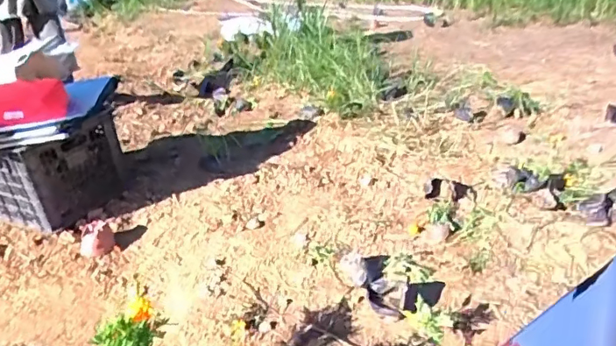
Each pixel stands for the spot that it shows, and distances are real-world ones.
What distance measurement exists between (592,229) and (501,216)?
197mm

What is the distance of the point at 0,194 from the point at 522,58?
2.229 metres

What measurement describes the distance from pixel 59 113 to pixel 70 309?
1.790ft

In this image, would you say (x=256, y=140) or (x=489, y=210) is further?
(x=256, y=140)

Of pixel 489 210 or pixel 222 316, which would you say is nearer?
pixel 222 316

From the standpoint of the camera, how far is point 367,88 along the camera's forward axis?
2077 millimetres

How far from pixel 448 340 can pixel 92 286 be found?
832 mm

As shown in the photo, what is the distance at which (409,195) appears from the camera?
1421 millimetres

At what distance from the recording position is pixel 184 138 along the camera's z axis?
6.305 feet

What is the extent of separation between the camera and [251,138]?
2014 millimetres

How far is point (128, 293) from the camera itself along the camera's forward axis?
3.787 ft

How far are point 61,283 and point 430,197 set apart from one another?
38.97 inches

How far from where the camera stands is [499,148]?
160.2 cm

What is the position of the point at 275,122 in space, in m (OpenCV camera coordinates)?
(-0.143, -0.224, 2.140)

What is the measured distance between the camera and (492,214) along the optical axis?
4.146 ft

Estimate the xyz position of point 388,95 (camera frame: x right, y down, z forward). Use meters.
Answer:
(0.334, -0.324, 2.039)

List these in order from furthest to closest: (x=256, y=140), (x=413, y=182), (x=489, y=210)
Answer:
(x=256, y=140) → (x=413, y=182) → (x=489, y=210)

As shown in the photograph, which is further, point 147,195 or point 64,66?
point 147,195

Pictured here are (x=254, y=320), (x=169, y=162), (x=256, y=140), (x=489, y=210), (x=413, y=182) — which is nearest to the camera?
(x=254, y=320)

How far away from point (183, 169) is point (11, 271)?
0.617m

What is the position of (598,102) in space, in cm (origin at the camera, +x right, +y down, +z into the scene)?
(109.1, -26.3, 187.1)

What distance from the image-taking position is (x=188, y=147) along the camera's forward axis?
72.16 inches

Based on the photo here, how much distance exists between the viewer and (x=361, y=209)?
138.1 cm
